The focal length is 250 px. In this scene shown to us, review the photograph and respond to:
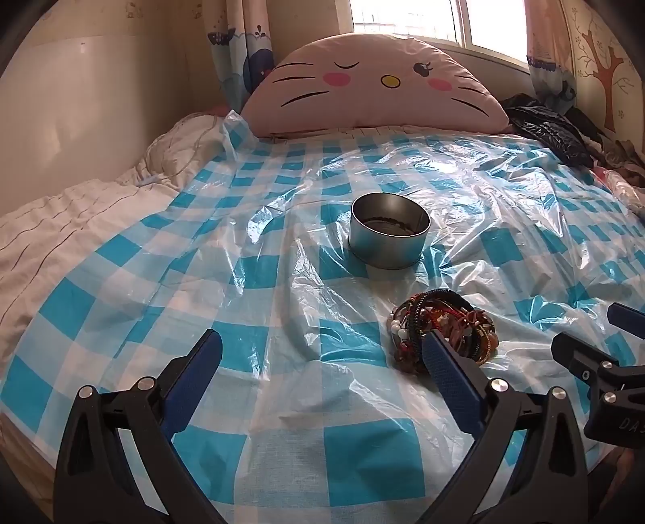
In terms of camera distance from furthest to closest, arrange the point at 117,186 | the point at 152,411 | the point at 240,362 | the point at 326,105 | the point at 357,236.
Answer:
the point at 326,105 > the point at 117,186 > the point at 357,236 > the point at 240,362 > the point at 152,411

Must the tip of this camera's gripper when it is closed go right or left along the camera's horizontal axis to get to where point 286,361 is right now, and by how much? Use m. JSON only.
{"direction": "left", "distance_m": 0.028}

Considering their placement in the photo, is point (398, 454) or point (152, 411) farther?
point (398, 454)

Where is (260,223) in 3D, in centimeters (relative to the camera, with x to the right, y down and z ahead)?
(-9.3, -6.0, 37.3)

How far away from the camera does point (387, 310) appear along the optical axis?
0.234 m

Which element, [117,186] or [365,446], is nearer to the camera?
[365,446]

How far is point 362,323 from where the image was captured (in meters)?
0.224

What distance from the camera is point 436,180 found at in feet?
1.525

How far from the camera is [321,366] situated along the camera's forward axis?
16.8 cm

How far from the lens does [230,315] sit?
23.7 cm

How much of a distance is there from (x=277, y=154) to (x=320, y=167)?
210 millimetres

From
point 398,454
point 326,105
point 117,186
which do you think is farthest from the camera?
point 326,105

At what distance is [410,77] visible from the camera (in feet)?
2.241

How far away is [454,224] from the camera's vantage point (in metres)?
0.328

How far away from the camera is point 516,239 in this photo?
0.266 metres

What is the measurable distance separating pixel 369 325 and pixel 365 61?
936 millimetres

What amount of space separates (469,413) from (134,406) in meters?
0.105

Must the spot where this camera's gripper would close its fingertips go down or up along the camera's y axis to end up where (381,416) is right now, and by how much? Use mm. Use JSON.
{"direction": "down", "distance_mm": 60}

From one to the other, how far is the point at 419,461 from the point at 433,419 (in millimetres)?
31

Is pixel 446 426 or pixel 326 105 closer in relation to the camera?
pixel 446 426

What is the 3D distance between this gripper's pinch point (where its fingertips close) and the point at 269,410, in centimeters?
7.9

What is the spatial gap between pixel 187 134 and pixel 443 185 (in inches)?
29.60

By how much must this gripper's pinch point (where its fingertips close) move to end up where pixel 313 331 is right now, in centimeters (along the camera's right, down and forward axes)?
(-0.6, 2.4, 7.7)

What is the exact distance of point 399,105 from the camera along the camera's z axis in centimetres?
73.8

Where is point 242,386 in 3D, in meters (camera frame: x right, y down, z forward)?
(-0.062, 0.098, 0.173)

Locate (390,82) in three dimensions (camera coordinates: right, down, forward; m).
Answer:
(0.253, -0.654, 0.700)

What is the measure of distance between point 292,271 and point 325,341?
0.340ft
